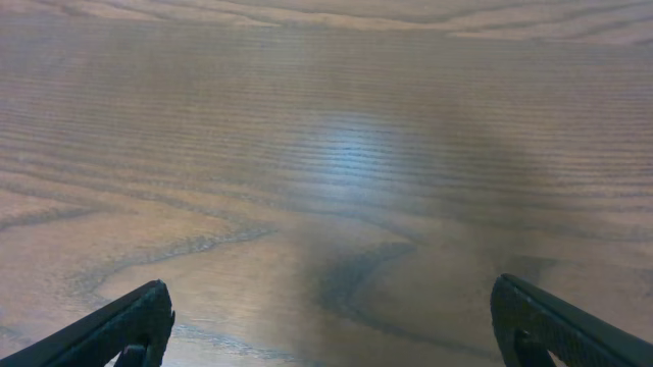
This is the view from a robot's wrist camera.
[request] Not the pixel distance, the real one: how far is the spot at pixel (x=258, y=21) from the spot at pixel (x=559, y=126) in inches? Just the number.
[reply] 9.6
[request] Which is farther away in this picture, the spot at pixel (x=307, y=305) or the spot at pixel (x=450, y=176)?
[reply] spot at pixel (x=450, y=176)
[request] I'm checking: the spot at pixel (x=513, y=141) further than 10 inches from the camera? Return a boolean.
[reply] False
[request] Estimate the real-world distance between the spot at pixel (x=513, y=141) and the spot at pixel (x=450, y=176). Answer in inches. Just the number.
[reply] 2.1
